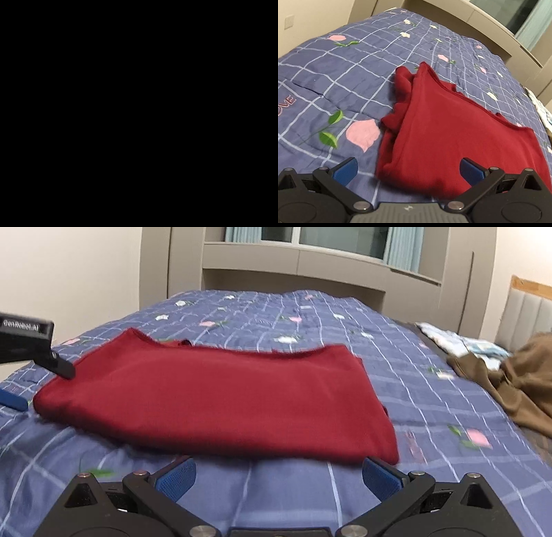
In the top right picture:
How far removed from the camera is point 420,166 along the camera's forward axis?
16.6cm

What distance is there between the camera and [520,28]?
1700 millimetres

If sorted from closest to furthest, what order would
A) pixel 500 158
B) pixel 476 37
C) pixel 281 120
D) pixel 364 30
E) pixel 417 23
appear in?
pixel 281 120 → pixel 500 158 → pixel 364 30 → pixel 417 23 → pixel 476 37

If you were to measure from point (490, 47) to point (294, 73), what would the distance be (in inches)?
76.50

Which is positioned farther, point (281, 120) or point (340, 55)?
point (340, 55)

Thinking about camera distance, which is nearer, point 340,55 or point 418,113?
point 418,113

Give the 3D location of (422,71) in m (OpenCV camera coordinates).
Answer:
(0.015, -0.075, 0.297)

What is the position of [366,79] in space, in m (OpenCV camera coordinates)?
(-0.085, -0.058, 0.273)

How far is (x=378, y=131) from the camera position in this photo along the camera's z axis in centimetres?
20.6

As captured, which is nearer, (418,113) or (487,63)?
(418,113)

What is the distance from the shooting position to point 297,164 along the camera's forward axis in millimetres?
129

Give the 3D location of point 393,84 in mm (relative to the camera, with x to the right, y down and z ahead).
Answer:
(-40, -51, 297)

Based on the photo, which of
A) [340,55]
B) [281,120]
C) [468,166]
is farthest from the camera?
[340,55]

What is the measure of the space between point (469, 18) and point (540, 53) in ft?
3.89

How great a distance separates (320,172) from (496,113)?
444mm

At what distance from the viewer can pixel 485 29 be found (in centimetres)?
146.4

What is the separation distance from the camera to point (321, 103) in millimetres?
198

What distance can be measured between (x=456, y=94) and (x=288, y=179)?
335mm

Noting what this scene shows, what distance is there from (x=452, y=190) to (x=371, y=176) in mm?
92

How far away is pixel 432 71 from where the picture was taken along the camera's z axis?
0.32 metres

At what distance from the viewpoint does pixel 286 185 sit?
0.07 m

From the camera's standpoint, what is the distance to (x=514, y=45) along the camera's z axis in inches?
58.48

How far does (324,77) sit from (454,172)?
0.24 meters
